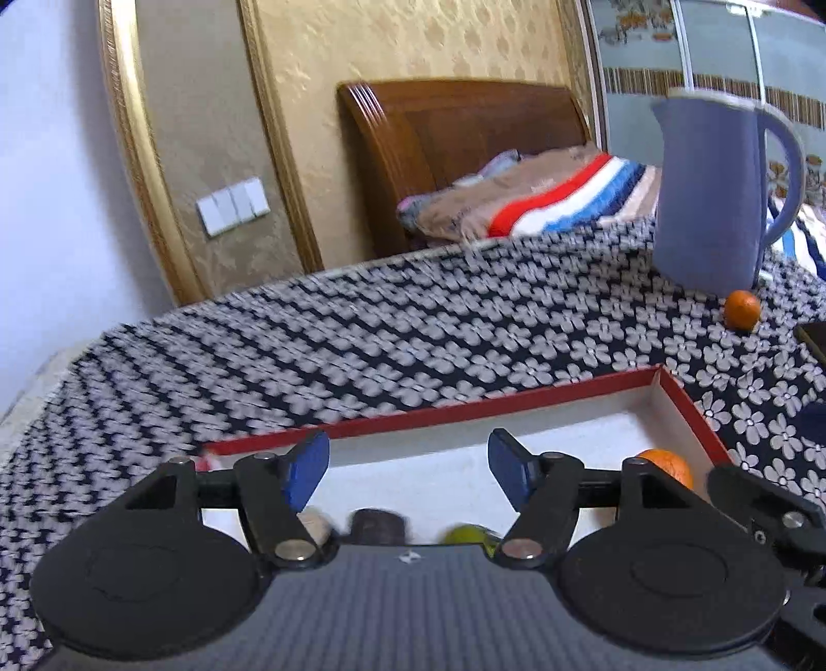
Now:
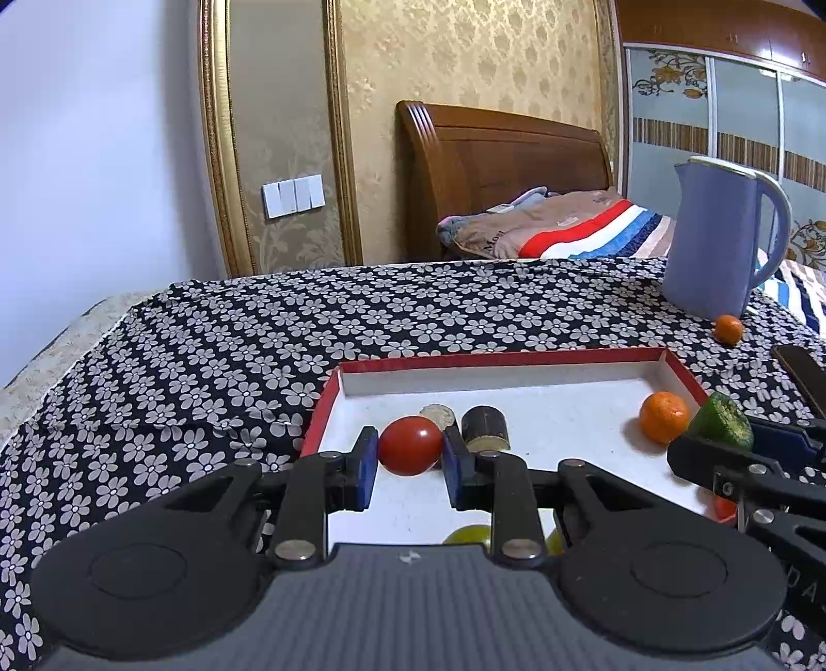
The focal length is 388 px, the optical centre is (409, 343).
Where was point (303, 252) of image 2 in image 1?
[254, 264]
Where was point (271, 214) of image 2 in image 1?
[212, 231]
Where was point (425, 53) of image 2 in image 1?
[361, 28]
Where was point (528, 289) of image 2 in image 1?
[481, 285]
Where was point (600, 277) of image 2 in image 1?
[574, 255]
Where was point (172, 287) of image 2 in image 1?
[103, 335]
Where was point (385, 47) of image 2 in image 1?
[315, 28]
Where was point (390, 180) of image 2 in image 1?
[340, 169]
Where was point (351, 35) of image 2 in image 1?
[273, 21]
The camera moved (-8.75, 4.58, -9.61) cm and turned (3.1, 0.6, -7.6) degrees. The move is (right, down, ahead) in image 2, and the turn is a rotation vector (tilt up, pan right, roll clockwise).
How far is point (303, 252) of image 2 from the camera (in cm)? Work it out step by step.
Same point in image 1: (254, 264)
Lens distortion: too large to triangulate
Depth by eye ≈ 103.1 cm
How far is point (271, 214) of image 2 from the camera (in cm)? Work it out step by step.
Same point in image 1: (212, 231)
Lens distortion: too large to triangulate
Depth by eye ≈ 91.7 cm
